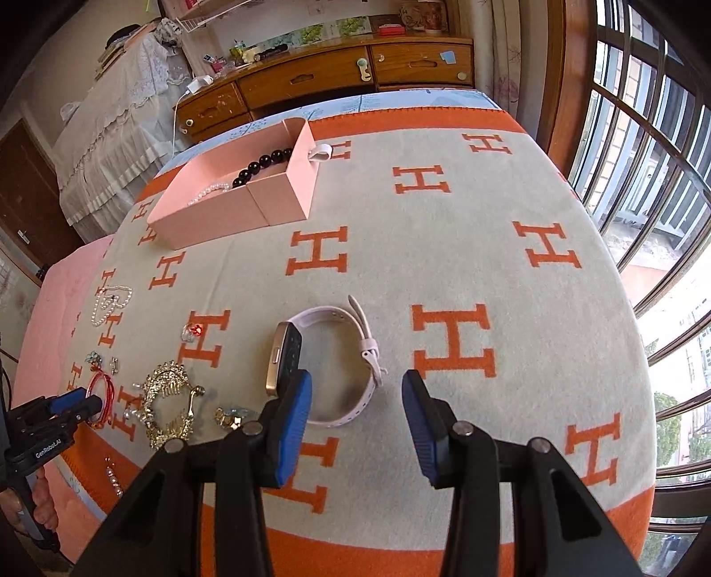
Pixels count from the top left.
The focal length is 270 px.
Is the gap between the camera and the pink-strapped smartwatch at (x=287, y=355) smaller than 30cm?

Yes

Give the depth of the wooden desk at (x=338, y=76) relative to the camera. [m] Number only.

0.672

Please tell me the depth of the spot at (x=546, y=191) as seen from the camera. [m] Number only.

0.186

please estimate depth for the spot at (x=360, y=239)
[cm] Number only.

19.4

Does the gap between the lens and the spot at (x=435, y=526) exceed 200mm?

No

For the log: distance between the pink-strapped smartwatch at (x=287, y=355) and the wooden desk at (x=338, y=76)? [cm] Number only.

96.5

